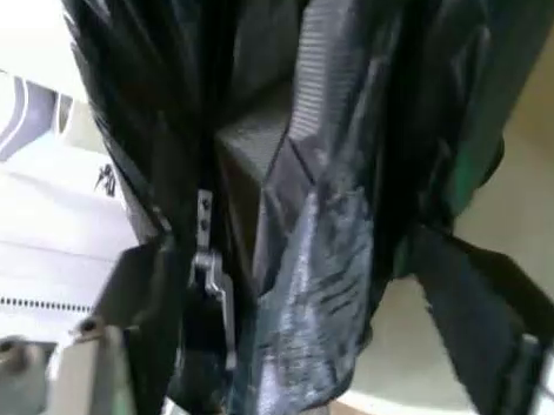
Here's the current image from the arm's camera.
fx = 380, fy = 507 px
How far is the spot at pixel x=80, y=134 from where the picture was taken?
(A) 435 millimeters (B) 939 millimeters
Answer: B
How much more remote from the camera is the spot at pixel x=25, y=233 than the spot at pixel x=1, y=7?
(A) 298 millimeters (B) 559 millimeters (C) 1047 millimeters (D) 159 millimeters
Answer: B
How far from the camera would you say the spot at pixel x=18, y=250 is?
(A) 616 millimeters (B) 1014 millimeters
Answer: B
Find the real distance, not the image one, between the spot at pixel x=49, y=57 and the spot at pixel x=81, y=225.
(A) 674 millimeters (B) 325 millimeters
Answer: A
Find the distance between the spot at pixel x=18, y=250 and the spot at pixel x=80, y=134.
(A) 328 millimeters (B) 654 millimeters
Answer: A
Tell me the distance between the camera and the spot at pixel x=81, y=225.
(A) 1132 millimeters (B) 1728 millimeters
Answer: A
